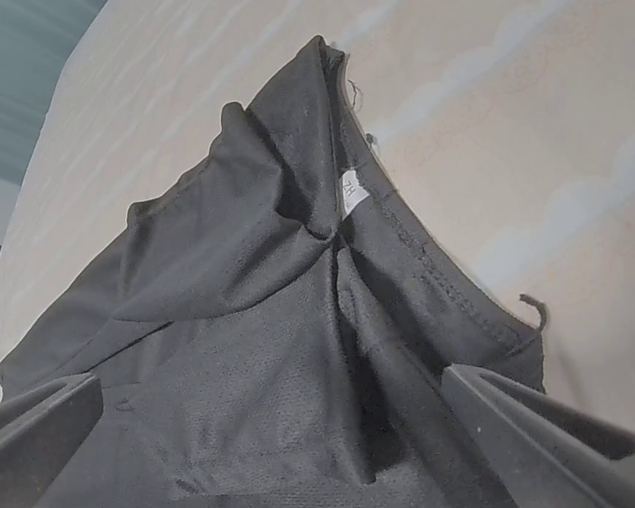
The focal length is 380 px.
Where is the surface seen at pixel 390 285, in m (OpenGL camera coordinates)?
(0.028, -0.012, -0.146)

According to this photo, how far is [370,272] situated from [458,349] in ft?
0.150

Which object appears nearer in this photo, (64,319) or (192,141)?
(192,141)

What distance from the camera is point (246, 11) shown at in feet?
0.928

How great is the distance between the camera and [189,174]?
0.823 ft

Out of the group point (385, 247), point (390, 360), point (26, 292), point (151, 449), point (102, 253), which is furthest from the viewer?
point (26, 292)

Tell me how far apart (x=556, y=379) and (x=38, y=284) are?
1.931ft

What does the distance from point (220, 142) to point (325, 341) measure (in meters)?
0.151

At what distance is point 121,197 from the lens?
0.338 metres

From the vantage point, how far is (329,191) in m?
0.176

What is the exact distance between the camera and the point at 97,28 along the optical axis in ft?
2.995

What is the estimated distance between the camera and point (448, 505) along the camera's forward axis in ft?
0.369

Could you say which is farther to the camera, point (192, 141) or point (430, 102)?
point (192, 141)

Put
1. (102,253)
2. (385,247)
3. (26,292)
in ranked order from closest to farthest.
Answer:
(385,247), (102,253), (26,292)

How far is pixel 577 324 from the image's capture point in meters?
0.109

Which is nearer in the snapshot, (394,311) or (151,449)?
(394,311)

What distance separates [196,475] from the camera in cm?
15.9

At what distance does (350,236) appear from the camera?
164 mm

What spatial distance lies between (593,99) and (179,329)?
23.3 cm

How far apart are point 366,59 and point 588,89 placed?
0.112 m

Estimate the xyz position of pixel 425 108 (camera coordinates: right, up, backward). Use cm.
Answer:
(5.0, 6.3, -15.9)

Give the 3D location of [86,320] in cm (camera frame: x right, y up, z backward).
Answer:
(-20.3, -6.6, -30.1)
